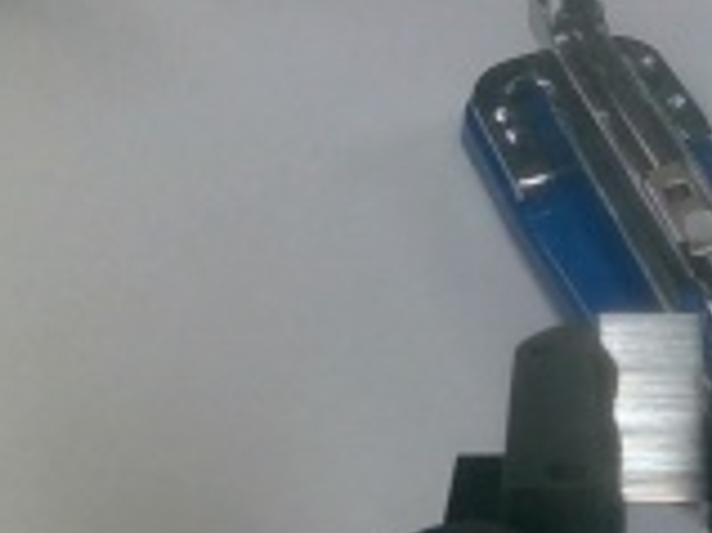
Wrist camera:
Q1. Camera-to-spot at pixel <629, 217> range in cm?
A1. ~20.8 cm

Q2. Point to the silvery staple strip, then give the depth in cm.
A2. <651, 396>, 9.0 cm

